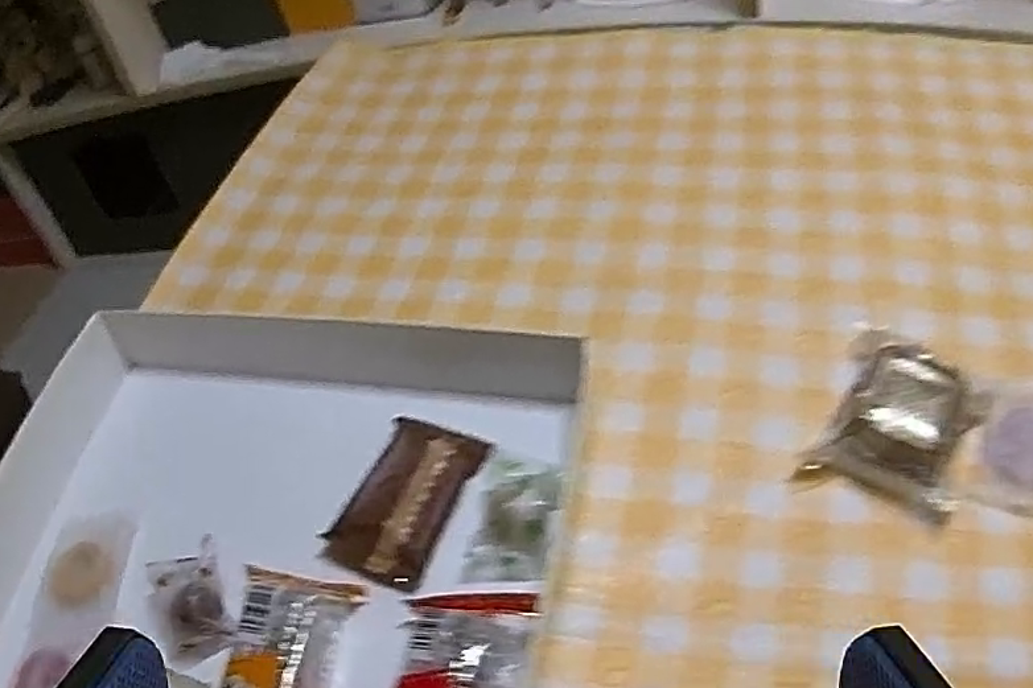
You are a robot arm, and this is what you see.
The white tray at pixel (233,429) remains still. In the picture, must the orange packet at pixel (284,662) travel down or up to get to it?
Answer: up
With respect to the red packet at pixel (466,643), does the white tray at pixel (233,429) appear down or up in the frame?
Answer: up
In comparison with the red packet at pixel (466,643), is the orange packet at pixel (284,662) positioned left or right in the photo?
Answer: left
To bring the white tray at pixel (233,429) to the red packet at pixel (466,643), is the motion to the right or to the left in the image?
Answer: right
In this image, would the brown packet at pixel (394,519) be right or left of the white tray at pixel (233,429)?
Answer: right
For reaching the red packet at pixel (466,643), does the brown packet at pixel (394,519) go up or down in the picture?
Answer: down
